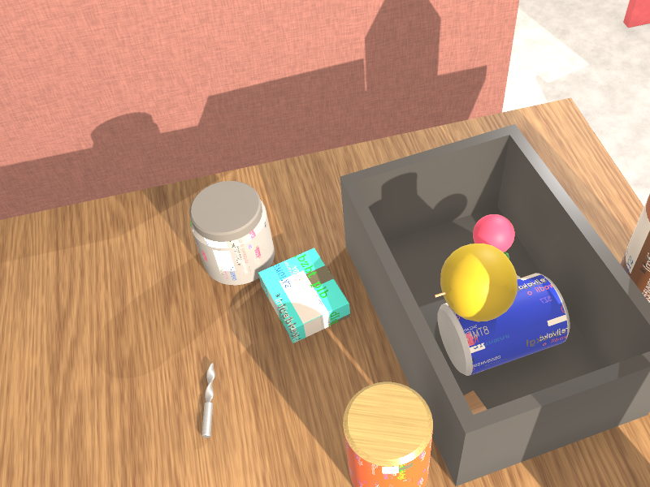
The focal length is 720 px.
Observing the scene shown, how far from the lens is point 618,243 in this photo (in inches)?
32.24

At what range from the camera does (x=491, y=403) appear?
27.90 inches

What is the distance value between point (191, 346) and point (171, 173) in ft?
1.638

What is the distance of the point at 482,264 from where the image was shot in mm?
636

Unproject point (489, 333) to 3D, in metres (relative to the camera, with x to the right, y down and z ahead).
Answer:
(0.155, 0.084, 0.680)

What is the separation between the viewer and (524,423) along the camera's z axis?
59.7 cm

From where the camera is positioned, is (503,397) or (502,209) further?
(502,209)

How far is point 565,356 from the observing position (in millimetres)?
734

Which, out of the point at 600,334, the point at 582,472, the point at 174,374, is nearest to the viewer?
the point at 582,472

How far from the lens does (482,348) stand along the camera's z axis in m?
0.680

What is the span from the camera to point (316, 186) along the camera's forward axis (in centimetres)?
90.8

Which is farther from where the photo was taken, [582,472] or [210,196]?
[210,196]

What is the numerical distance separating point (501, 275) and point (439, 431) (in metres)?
0.154

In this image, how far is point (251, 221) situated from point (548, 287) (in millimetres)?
306

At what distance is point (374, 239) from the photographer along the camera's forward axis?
69.6 centimetres

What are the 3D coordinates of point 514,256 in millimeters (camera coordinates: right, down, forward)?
(214, 14, 815)

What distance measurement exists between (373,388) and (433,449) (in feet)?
0.404

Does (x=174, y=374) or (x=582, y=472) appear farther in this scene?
(x=174, y=374)

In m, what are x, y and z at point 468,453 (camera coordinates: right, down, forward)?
(0.120, 0.176, 0.607)

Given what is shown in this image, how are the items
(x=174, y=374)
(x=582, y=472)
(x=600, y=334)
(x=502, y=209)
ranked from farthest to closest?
(x=502, y=209)
(x=174, y=374)
(x=600, y=334)
(x=582, y=472)

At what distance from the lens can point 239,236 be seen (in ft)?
2.486

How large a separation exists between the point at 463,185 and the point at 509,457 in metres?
0.303

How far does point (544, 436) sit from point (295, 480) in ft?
0.761
